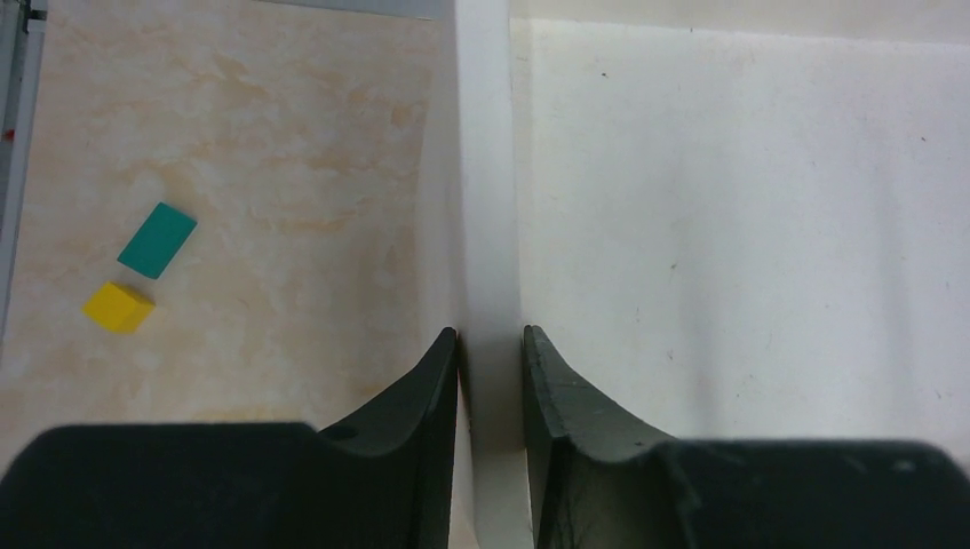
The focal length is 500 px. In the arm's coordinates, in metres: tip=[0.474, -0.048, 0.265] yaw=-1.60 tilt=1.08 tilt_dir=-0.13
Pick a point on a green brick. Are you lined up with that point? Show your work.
Green brick: at (163, 233)
Spot straight below the gripper: (493, 338)
Error right in the picture ≈ -0.197 m
Error up in the picture ≈ 0.087 m
Picture right, in the arm's axes = (cos(yaw), sin(yaw)) = (cos(-1.60), sin(-1.60)) = (-0.029, -1.000)
Picture up, in the arm's axes = (-sin(yaw), cos(yaw)) = (1.000, -0.029)
Move = error right × picture right + error up × picture up = -0.197 × (-0.029, -1.000) + 0.087 × (1.000, -0.029) = (0.093, 0.194) m
Goal = tip + move = (0.474, -0.048) + (0.093, 0.194) = (0.567, 0.146) m
Length of the move = √(0.093² + 0.194²) = 0.215 m
Lined up (within 0.02 m)? 0.215 ≥ 0.02, so no
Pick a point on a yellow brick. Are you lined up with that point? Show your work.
Yellow brick: at (119, 308)
Spot straight below the gripper: (493, 338)
Error right in the picture ≈ -0.212 m
Error up in the picture ≈ 0.032 m
Picture right, in the arm's axes = (cos(yaw), sin(yaw)) = (cos(-1.60), sin(-1.60)) = (-0.029, -1.000)
Picture up, in the arm's axes = (-sin(yaw), cos(yaw)) = (1.000, -0.029)
Move = error right × picture right + error up × picture up = -0.212 × (-0.029, -1.000) + 0.032 × (1.000, -0.029) = (0.038, 0.211) m
Goal = tip + move = (0.474, -0.048) + (0.038, 0.211) = (0.512, 0.163) m
Length of the move = √(0.038² + 0.211²) = 0.214 m
Lined up (within 0.02 m)? 0.214 ≥ 0.02, so no
